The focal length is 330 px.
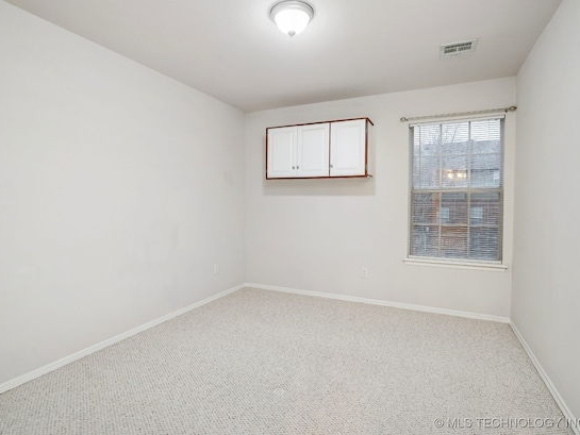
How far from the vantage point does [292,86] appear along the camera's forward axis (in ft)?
12.1

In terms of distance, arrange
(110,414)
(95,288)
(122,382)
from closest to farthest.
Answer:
(110,414), (122,382), (95,288)

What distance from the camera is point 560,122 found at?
215cm

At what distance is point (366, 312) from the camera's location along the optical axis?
147 inches

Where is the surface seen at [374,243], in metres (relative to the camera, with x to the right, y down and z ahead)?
(1.01, 0.31, 4.02)

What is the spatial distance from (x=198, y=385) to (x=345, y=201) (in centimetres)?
272

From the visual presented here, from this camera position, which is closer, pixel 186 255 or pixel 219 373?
pixel 219 373

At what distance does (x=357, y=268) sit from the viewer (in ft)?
13.5

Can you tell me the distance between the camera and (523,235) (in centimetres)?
298

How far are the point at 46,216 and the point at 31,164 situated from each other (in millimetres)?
375

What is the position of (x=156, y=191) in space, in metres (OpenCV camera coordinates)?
(-1.34, -0.26, 3.26)

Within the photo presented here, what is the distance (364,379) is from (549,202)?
1744mm

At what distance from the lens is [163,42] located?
2637 mm

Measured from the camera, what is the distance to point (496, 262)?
3548 mm

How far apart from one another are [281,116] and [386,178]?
5.44 ft

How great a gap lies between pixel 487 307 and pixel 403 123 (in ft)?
7.22

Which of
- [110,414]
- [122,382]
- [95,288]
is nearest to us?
[110,414]

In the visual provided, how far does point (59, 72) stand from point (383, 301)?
3871 millimetres

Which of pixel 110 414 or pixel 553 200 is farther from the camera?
pixel 553 200

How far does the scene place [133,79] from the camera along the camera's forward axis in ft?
9.78

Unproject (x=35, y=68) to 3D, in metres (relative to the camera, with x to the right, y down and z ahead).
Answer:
(-1.78, -1.04, 2.24)

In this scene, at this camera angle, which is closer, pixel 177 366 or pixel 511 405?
pixel 511 405

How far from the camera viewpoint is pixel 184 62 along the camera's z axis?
302cm
